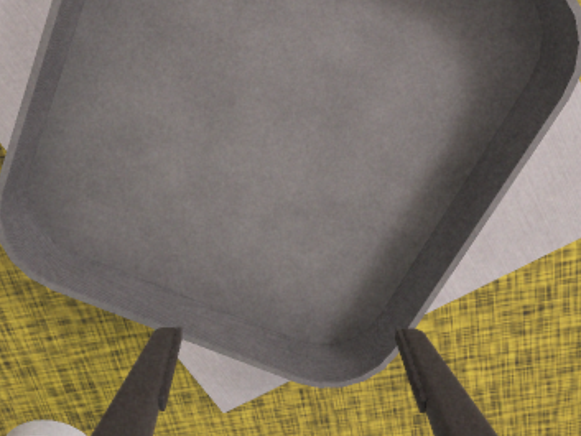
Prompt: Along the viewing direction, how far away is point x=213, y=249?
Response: about 0.432 m

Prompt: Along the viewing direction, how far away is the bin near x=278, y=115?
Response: about 0.392 m

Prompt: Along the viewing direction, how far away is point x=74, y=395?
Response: about 0.490 m

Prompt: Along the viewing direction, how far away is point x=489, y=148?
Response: about 0.402 m

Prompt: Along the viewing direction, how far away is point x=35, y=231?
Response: about 0.408 m

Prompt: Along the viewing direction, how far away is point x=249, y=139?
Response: about 0.398 m

